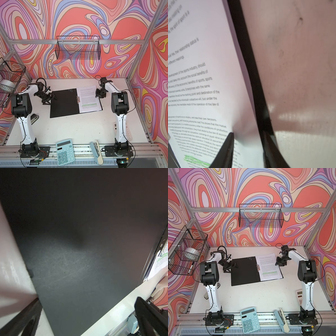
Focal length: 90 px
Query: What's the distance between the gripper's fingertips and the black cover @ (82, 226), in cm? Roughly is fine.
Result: 7
